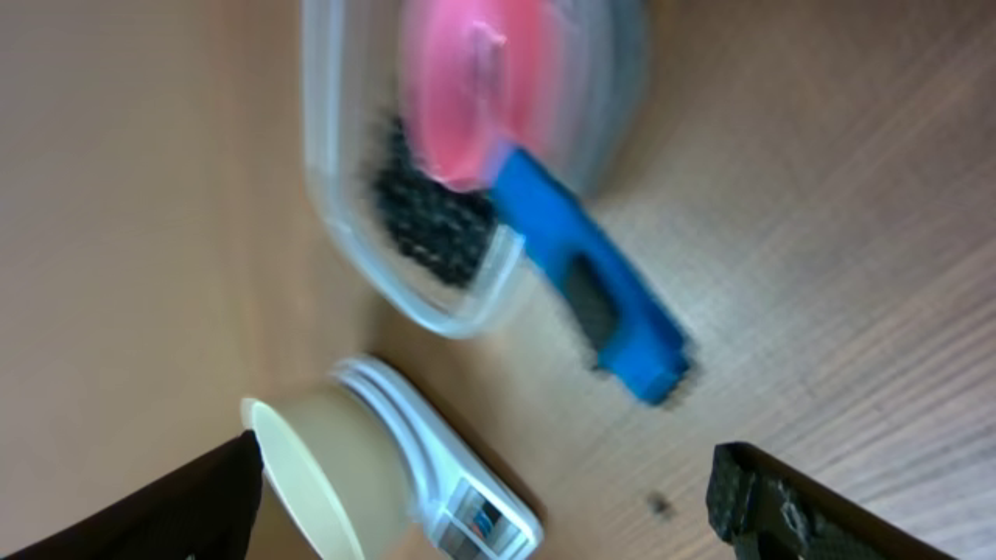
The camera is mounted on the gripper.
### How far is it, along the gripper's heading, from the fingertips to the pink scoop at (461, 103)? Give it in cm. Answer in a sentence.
The pink scoop at (461, 103) lies ahead of the gripper tips, along the gripper axis, by 14 centimetres.

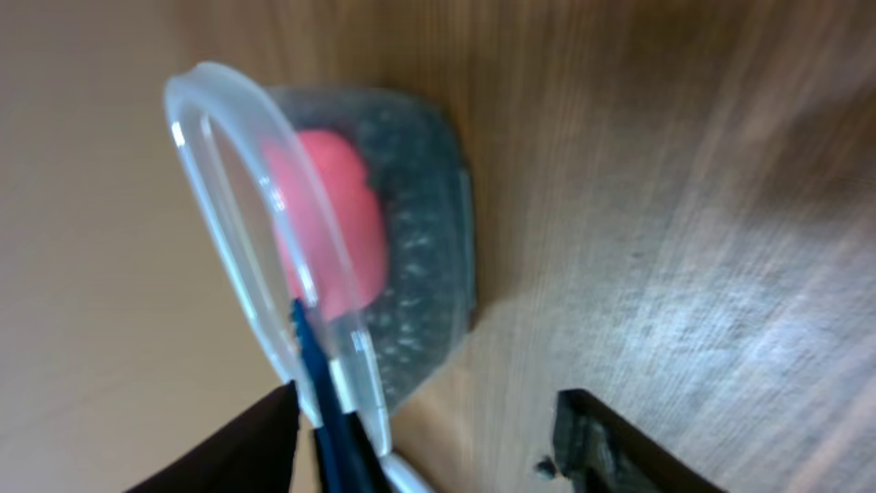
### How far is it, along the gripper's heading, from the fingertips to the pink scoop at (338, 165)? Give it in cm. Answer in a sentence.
The pink scoop at (338, 165) lies ahead of the gripper tips, along the gripper axis, by 6 centimetres.

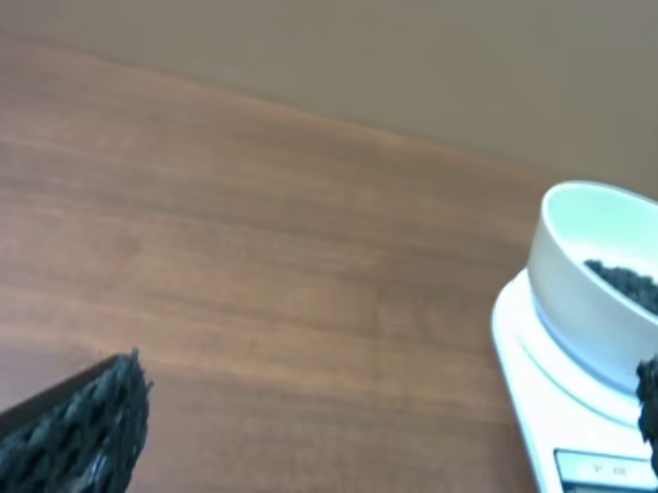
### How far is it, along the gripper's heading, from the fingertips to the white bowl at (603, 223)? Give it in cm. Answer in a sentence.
The white bowl at (603, 223) lies ahead of the gripper tips, along the gripper axis, by 28 centimetres.

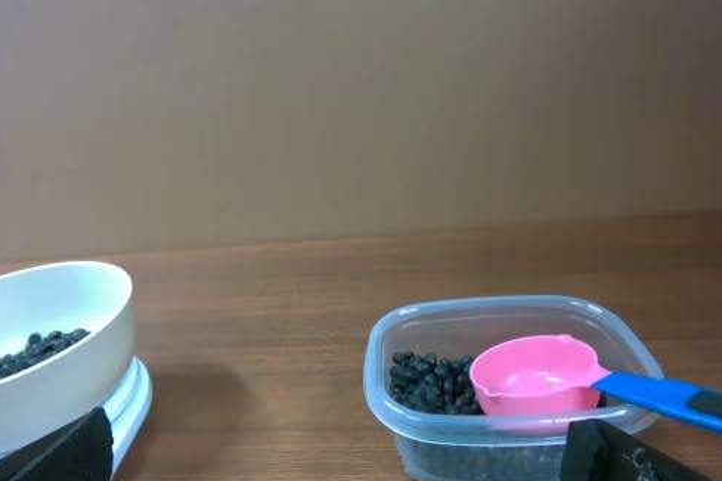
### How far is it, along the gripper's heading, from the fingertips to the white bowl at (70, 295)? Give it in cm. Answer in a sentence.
The white bowl at (70, 295) lies ahead of the gripper tips, along the gripper axis, by 28 centimetres.

